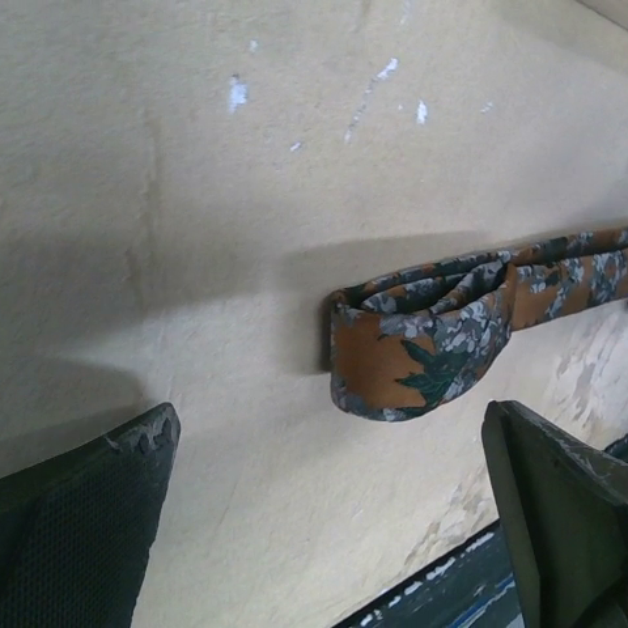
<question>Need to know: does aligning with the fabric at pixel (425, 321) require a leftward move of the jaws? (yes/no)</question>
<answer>no</answer>
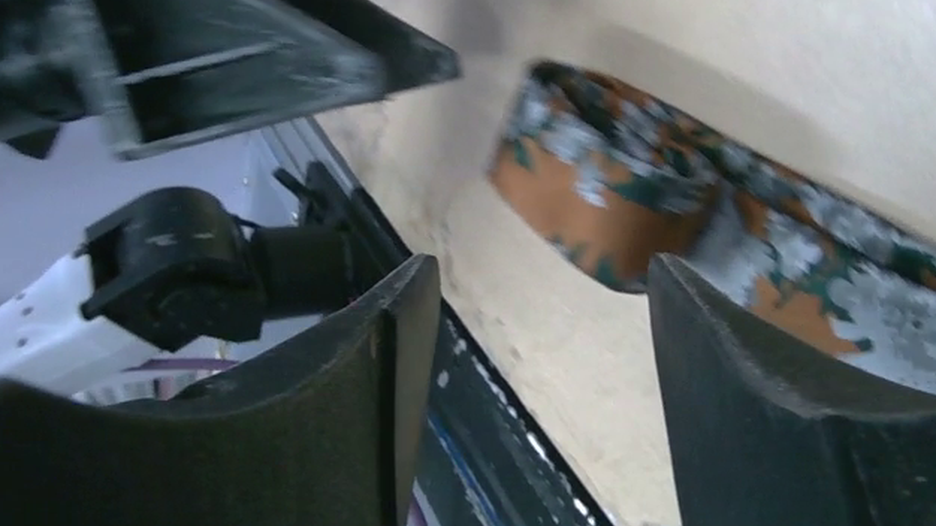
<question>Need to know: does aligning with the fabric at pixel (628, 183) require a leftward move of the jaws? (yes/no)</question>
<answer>no</answer>
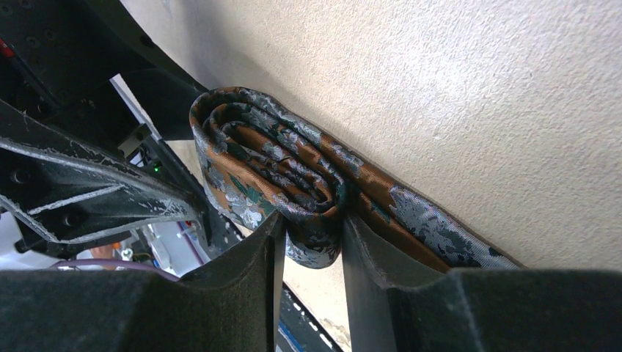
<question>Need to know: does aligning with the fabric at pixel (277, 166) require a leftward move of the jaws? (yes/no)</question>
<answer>yes</answer>
